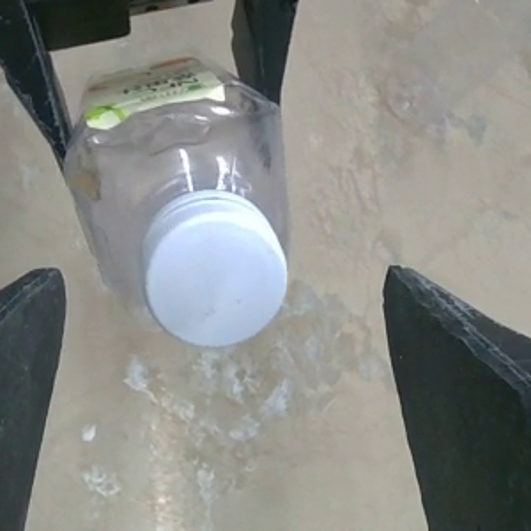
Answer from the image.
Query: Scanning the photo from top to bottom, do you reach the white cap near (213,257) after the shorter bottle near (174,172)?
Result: yes
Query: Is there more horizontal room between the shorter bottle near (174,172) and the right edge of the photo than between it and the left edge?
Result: yes
